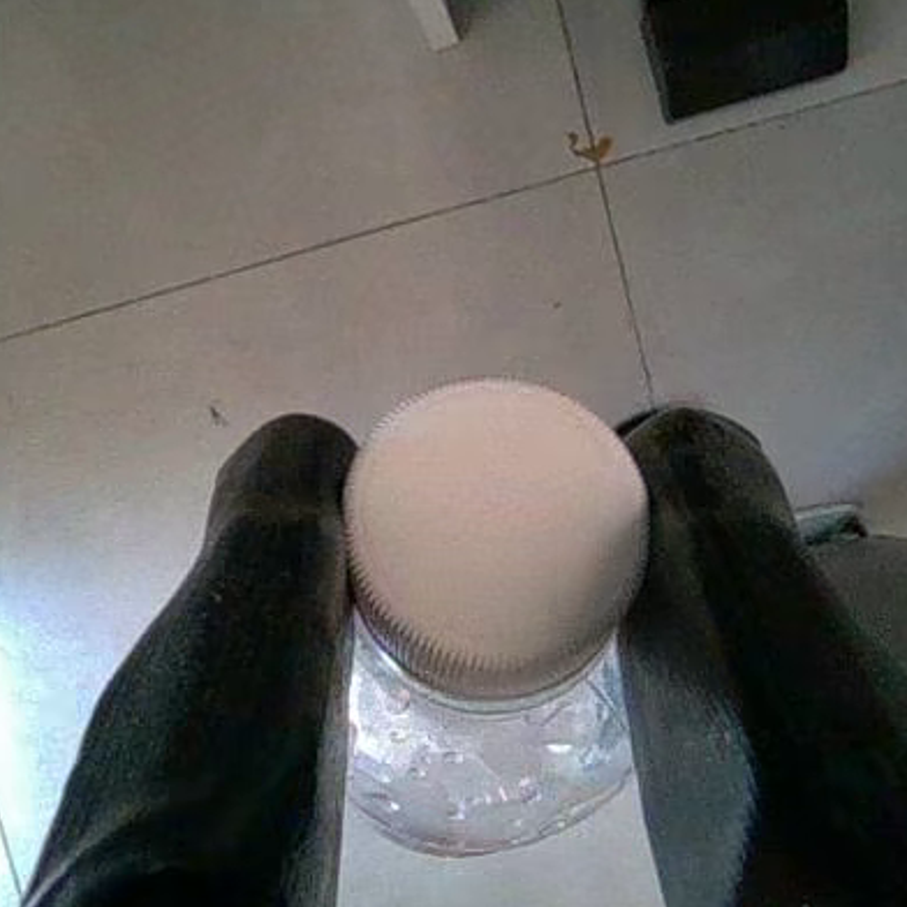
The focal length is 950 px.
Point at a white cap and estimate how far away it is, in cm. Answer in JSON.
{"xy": [493, 498], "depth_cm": 8.5}
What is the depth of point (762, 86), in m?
0.595
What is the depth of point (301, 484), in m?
0.083
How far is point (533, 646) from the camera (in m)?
0.079
